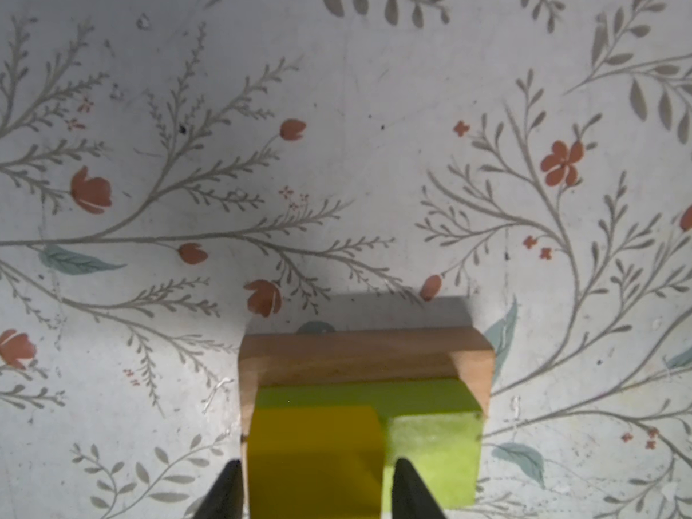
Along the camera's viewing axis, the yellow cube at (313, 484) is 0.084 metres out.
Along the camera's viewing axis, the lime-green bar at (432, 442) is 0.103 metres out.
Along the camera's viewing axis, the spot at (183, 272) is 0.112 metres out.
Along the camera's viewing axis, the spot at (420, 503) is 0.079 metres out.
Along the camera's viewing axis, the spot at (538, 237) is 0.125 metres out.
